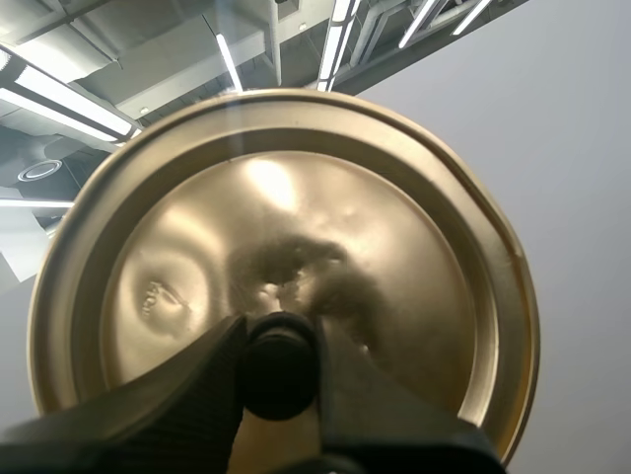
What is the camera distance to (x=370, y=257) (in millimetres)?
136

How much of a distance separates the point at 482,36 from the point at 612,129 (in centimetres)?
21.1

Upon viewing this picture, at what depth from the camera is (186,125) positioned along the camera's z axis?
0.432ft

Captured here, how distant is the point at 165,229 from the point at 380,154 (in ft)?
0.264

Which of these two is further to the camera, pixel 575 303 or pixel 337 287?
pixel 575 303

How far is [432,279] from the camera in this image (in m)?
0.136

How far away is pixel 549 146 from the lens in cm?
50.0

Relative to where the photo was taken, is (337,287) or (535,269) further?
(535,269)

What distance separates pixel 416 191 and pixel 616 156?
0.500 metres

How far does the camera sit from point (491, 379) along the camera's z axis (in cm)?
13.3

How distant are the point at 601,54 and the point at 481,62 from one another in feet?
0.516

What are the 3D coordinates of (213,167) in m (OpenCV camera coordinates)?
(-0.038, -0.023, 0.138)

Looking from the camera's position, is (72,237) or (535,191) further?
(535,191)

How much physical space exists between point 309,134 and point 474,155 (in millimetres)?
430

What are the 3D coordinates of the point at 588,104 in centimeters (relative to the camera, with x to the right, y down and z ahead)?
(35.3, -16.8, 50.2)

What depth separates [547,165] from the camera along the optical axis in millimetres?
494

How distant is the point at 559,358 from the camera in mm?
440

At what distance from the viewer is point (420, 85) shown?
20.59 inches

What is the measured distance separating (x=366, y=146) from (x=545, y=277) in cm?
43.5

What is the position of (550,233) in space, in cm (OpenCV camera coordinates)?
(28.9, 0.2, 48.0)

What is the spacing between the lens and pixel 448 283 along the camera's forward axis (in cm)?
13.7
